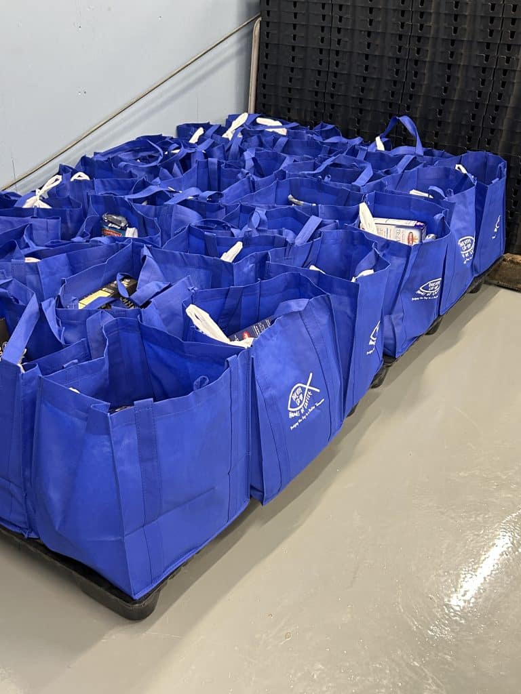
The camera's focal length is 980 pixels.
<question>Check which of the blue tote bag handle located at (407,126) and the blue reusable tote bag located at (142,454) is farther from the camera.</question>
<answer>The blue tote bag handle.</answer>
<question>Check which of the surface at (178,514) and the surface at (429,286) is farther from the camera.</question>
<answer>The surface at (429,286).</answer>
<question>Check which of the surface at (335,260) and the surface at (177,74) is farther from the camera.</question>
<answer>The surface at (177,74).</answer>
<question>Compute the norm of the vector from the blue tote bag handle located at (407,126) to the surface at (429,286). (in m) No need to be exact.</question>
<answer>Approximately 0.8 metres.</answer>
<question>Calculate the distance from the surface at (177,74) to the blue reusable tote bag located at (142,454). (in m) No need to be exact.</question>
<answer>Approximately 1.8 metres.</answer>
<question>Please give distance of the surface at (335,260) from the surface at (178,514). (in m) No need to be exact.</question>
<answer>Approximately 0.8 metres.</answer>
